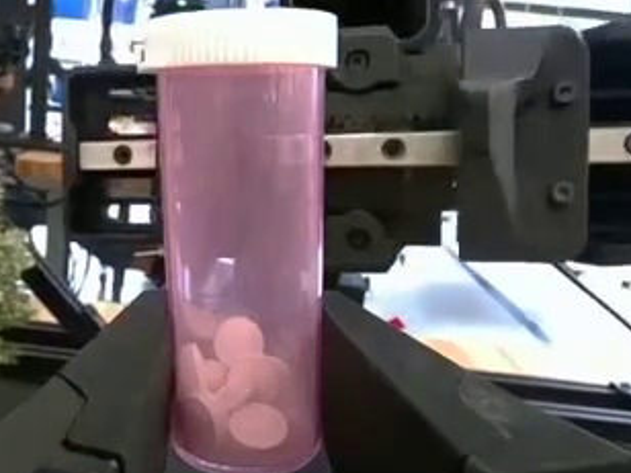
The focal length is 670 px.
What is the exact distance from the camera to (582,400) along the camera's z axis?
2.087ft

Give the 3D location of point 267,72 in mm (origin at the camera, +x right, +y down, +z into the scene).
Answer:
(-6, -20, 83)

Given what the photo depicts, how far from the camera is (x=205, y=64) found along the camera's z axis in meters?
0.082

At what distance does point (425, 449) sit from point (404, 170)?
0.422 ft

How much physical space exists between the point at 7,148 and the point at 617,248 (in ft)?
5.528

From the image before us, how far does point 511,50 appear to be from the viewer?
171mm

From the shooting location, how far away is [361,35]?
19.5 centimetres

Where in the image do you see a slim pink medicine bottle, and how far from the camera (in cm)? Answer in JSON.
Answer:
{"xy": [240, 261], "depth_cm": 8.8}

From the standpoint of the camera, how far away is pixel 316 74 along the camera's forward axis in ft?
0.289

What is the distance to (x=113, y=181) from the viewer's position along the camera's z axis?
198 millimetres

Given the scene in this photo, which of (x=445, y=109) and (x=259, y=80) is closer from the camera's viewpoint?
(x=259, y=80)

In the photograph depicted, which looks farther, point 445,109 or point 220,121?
point 445,109

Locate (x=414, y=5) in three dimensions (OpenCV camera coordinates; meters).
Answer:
(0.029, -0.070, 0.209)

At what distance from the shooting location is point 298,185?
89 mm

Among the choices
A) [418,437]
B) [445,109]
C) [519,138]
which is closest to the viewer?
[418,437]

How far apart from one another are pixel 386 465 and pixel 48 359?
0.524 metres

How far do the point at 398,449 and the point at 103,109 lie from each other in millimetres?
155

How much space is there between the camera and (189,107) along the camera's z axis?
3.30 inches
